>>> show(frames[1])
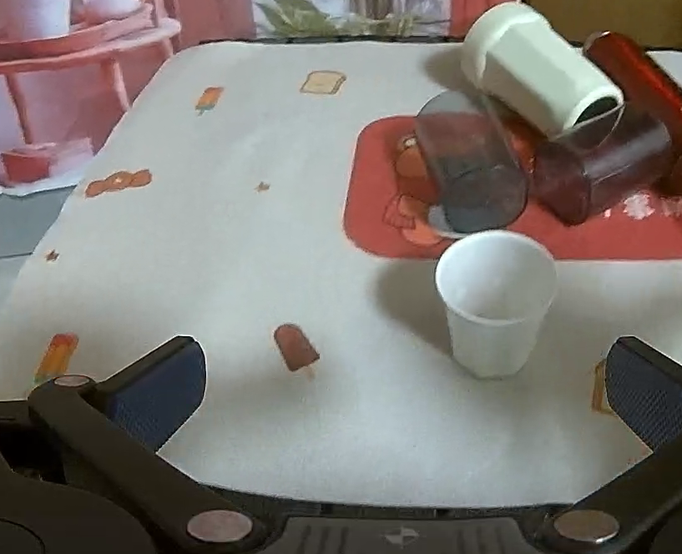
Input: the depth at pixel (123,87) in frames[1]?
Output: 85.3 cm
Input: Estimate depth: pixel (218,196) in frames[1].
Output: 48.0 cm
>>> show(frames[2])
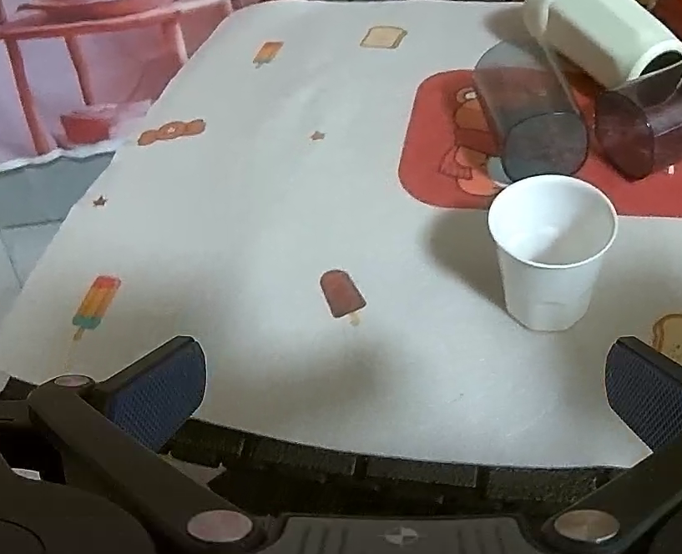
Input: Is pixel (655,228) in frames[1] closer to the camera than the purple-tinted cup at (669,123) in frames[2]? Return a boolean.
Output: false
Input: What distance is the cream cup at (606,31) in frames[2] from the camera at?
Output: 41.2 cm
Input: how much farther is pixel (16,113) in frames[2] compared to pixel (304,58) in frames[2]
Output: 40.8 cm
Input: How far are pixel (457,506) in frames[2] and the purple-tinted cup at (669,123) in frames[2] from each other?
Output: 26.5 cm
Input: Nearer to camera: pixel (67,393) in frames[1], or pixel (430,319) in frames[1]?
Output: pixel (67,393) in frames[1]
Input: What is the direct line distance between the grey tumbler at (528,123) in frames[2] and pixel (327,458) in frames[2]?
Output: 22.8 cm
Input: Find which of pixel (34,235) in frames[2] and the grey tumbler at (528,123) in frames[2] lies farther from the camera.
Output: pixel (34,235) in frames[2]
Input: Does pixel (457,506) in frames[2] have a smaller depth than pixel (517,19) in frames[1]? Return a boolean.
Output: true
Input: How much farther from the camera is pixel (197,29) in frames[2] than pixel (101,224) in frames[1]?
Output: 36.6 cm
